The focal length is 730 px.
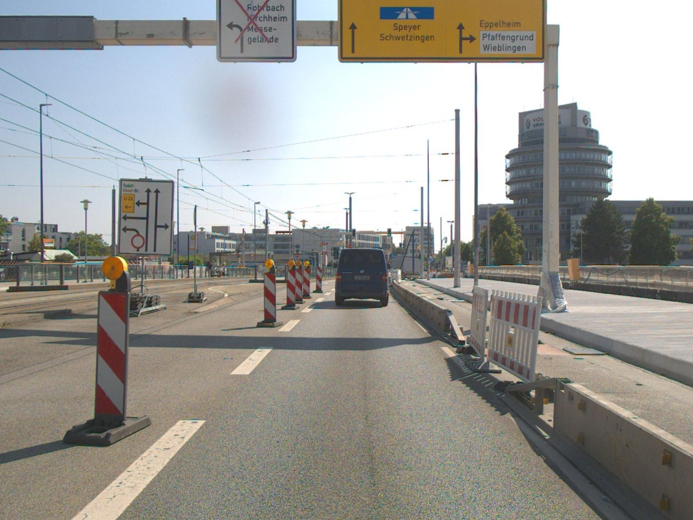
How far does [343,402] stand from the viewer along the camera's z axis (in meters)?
7.81

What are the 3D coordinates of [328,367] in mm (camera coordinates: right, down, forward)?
(-259, 1453, 10376)

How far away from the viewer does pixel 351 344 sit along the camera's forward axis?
13.2 meters

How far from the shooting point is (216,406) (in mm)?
7442

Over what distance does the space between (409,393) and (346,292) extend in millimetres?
15995

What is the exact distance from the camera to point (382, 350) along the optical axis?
40.4ft

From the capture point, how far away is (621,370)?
10832 millimetres

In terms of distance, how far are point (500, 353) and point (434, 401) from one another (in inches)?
90.9

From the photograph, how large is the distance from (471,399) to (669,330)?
7.56 meters

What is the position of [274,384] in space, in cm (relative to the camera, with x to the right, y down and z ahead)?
(-88, 145, 894)

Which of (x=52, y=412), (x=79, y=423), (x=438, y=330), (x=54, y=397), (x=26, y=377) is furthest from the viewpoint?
(x=438, y=330)

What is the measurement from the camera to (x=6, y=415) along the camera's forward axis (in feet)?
23.1

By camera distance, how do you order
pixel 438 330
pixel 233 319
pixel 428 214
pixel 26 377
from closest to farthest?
pixel 26 377, pixel 438 330, pixel 233 319, pixel 428 214

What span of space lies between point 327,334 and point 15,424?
873cm

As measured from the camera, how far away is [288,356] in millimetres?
11377

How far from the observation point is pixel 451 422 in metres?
6.77

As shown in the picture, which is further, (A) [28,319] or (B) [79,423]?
(A) [28,319]

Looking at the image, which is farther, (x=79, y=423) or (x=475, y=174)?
(x=475, y=174)

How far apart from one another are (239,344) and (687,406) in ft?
25.1

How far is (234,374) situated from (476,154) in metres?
26.9

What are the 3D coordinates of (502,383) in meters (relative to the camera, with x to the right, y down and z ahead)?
(1.87, 1.41, 8.71)

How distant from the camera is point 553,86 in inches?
801

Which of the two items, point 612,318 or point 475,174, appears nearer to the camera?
point 612,318
